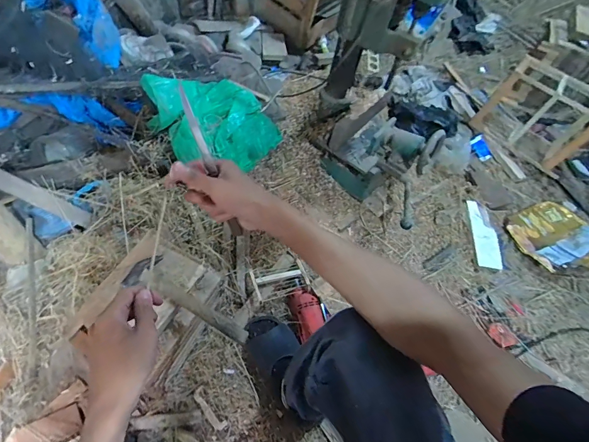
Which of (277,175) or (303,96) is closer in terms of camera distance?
(277,175)

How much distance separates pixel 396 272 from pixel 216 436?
1.945 ft

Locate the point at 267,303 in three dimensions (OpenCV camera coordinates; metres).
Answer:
(-0.071, 0.210, 0.893)

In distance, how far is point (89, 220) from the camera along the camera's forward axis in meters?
0.851

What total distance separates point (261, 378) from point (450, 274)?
0.603m

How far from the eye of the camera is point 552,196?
4.345 ft

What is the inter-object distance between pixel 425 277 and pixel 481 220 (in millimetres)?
280

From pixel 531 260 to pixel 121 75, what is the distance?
52.36 inches

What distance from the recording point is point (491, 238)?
1.098 m

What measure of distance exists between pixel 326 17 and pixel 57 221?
4.308 ft

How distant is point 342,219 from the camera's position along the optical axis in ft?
3.392

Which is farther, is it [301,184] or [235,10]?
[235,10]

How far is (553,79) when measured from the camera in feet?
4.303

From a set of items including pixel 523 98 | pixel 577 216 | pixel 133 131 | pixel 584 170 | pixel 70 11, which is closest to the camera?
pixel 133 131

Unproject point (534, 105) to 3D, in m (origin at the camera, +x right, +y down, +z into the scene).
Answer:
(1.015, -0.492, 1.598)

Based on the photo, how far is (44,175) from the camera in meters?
0.843

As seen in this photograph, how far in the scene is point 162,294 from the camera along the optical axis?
2.097 ft

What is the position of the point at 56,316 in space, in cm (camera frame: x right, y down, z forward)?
(-51.4, 20.6, 72.1)

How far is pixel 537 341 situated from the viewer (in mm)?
960

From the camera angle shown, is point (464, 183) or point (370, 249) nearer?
point (370, 249)

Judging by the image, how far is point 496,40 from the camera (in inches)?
72.92

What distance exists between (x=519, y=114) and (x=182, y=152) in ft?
4.714

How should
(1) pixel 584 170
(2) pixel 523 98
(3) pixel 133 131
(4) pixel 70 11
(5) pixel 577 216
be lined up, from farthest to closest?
(2) pixel 523 98 > (1) pixel 584 170 > (5) pixel 577 216 > (4) pixel 70 11 > (3) pixel 133 131
